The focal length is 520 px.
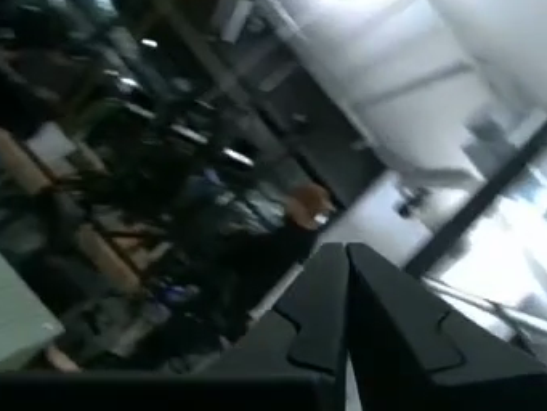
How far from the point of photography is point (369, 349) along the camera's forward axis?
0.274 ft

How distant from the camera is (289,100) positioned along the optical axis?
13.920ft

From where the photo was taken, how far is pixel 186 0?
161.94 inches

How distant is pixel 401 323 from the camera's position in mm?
71

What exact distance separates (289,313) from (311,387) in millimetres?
39

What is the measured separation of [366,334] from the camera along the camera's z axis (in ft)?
0.280

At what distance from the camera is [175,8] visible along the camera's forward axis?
13.400 feet

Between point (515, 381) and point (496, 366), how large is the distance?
0.054 feet

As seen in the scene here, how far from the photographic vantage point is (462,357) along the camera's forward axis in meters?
0.061

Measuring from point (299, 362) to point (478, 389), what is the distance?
0.066 feet

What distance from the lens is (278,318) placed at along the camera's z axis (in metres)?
0.073

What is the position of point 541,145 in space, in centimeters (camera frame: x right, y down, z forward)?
(30.9, -6.9, 58.0)

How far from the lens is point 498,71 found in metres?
2.774

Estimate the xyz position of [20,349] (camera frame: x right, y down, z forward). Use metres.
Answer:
(-0.206, 0.116, 0.437)

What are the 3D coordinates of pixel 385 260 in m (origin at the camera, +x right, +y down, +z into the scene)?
(0.021, 0.010, 0.094)

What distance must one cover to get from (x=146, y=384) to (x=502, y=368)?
4.0cm
